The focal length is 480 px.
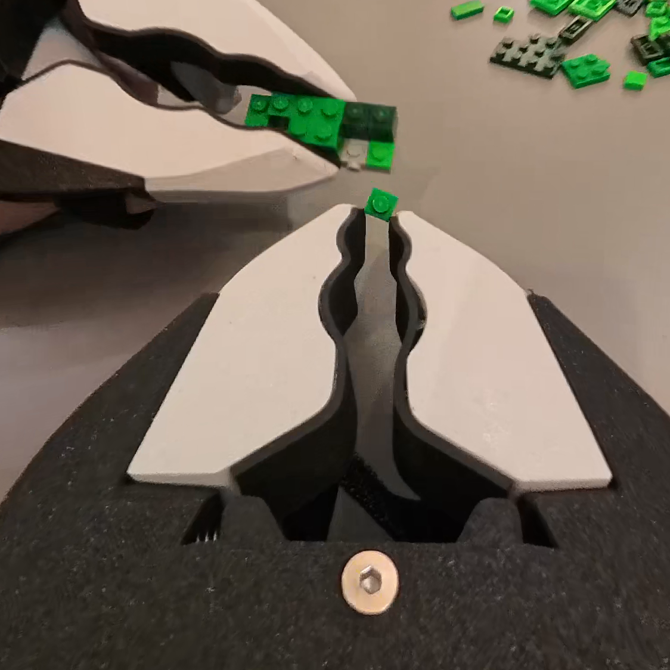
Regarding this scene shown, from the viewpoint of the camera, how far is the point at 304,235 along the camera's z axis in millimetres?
111

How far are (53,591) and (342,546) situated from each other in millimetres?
31

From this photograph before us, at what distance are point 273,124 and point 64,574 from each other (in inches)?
5.03

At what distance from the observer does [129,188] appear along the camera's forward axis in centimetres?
13.2

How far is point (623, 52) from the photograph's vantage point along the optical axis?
195 millimetres

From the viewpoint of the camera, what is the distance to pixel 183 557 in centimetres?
5.8

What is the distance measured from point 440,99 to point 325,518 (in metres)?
0.180

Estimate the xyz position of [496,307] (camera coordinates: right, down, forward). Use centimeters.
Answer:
(3.1, -0.6, 9.0)

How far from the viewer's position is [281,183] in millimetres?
141

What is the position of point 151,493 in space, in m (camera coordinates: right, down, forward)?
(-0.023, 0.019, 0.068)

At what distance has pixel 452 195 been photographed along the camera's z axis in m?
0.188

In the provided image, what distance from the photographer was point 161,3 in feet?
0.429

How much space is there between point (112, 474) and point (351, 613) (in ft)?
0.119

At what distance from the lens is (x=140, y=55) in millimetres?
140

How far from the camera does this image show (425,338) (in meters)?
0.085

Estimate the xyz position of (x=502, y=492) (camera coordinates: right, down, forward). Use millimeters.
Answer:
(22, 20, 66)
